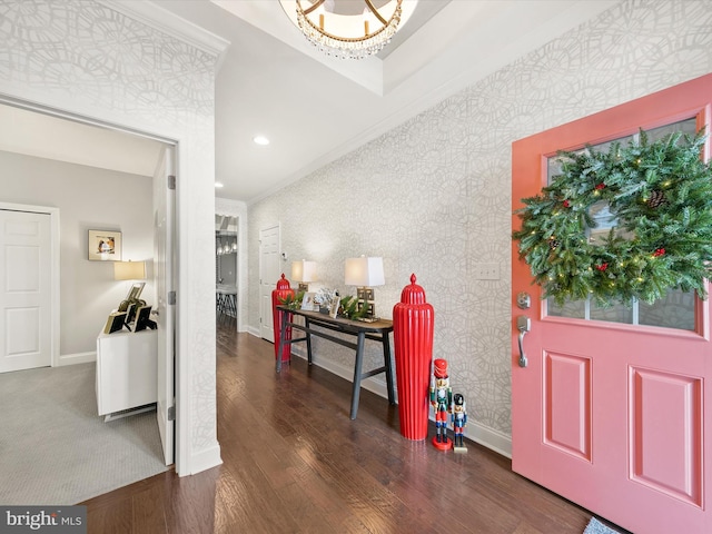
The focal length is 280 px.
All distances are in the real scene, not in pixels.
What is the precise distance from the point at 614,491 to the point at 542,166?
1.65 metres

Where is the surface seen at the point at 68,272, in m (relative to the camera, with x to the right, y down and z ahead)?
(-3.81, 0.07, 3.71)

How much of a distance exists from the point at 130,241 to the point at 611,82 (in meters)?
5.37

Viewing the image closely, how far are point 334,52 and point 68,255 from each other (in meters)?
4.35

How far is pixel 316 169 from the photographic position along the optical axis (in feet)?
12.5

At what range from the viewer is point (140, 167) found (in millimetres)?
3947

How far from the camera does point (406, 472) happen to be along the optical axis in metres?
1.70

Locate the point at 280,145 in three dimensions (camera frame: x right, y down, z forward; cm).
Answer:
(-87, -142, 327)

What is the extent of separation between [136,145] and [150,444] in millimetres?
3151

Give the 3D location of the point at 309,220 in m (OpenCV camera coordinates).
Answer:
(-0.65, -0.65, 3.95)

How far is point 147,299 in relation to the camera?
4234 millimetres

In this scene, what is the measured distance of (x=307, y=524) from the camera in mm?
1346

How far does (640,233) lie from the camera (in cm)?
120

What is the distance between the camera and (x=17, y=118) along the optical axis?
2.69 meters

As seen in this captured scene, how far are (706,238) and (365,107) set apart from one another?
7.60ft

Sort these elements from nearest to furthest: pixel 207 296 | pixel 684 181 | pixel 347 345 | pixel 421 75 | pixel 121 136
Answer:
1. pixel 684 181
2. pixel 207 296
3. pixel 421 75
4. pixel 347 345
5. pixel 121 136

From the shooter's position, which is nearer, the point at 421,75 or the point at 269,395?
the point at 421,75

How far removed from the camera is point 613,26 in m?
1.46

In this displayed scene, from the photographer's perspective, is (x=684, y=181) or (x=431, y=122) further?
(x=431, y=122)

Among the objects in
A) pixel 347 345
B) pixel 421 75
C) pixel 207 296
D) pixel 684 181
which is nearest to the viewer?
pixel 684 181

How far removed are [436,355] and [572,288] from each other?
46.7 inches

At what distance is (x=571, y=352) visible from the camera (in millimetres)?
1460

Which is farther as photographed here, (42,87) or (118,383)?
(118,383)
